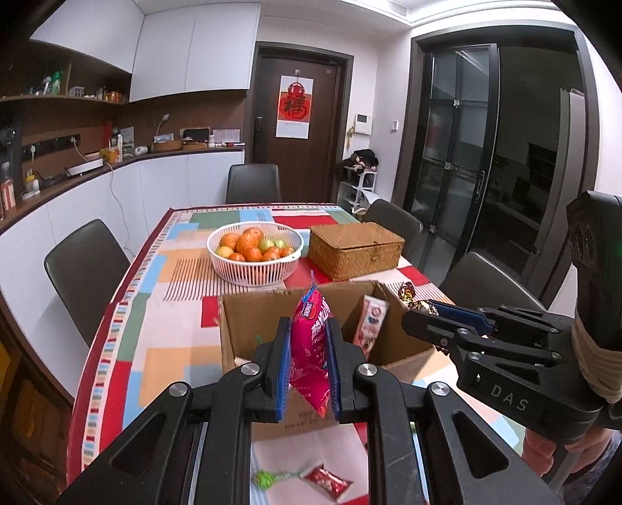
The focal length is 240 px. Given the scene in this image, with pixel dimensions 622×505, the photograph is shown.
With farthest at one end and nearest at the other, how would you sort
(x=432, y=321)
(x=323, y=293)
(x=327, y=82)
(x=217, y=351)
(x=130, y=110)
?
(x=327, y=82), (x=130, y=110), (x=217, y=351), (x=323, y=293), (x=432, y=321)

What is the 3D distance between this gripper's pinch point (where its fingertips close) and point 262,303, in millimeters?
182

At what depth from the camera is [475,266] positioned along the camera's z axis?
0.601 m

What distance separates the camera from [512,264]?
44.19 inches

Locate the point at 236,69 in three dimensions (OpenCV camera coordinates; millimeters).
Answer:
(-539, -1461, 1283)

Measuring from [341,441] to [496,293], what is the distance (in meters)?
0.580

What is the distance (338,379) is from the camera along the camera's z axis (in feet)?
0.257

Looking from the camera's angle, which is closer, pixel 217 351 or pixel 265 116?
pixel 217 351

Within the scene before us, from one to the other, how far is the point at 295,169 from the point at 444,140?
148.3cm

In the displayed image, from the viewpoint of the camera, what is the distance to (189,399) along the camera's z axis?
6.4 cm

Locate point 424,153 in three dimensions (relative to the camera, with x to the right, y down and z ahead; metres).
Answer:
(0.930, -0.890, 1.599)

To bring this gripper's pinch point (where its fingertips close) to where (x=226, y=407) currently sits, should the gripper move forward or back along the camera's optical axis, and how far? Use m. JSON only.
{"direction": "back", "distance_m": 0.070}

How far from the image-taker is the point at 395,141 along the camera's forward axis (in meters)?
1.764

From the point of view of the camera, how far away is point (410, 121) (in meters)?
1.545

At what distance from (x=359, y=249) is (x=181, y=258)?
19.56 inches

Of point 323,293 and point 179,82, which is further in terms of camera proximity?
point 179,82

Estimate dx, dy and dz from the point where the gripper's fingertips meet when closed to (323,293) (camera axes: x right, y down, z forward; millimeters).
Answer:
(21, 5, 194)

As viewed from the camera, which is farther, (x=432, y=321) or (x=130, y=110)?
(x=130, y=110)

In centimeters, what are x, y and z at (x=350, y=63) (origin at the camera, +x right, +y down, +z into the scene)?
(41.6, -195.7, 169.2)

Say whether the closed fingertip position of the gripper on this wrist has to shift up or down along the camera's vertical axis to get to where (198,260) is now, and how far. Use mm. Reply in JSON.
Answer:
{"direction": "up", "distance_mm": 47}

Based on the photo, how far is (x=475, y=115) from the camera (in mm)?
1032

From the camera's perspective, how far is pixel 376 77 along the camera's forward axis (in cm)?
180.6

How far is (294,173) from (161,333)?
223.9 centimetres

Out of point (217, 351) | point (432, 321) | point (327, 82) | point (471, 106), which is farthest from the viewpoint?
point (327, 82)

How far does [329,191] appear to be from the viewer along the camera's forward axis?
2.435 metres

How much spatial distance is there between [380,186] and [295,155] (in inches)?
35.61

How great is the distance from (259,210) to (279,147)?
4.742 ft
